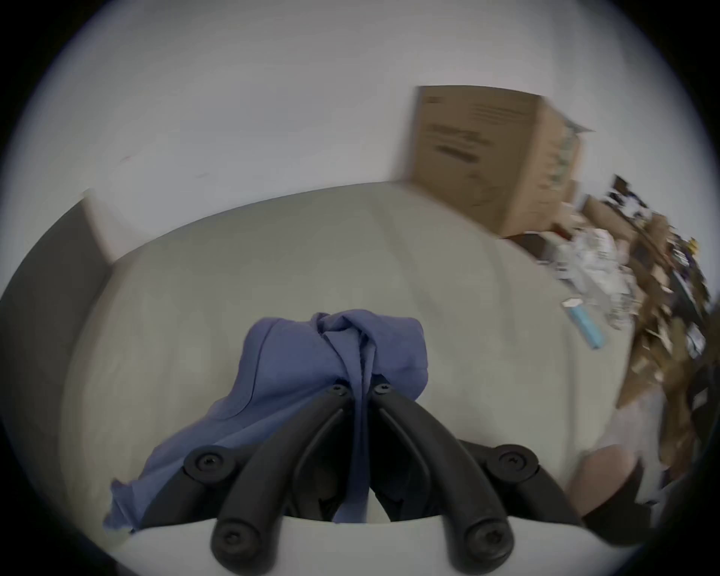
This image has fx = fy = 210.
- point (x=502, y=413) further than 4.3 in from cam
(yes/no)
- yes
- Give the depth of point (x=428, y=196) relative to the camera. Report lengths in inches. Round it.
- The depth is 33 in.
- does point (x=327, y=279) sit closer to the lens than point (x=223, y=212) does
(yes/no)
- yes
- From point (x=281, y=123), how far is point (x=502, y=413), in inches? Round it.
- Looks like 40 in.
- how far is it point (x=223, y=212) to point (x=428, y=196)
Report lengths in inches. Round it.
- Roughly 34 in.
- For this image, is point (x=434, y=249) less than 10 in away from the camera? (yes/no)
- no
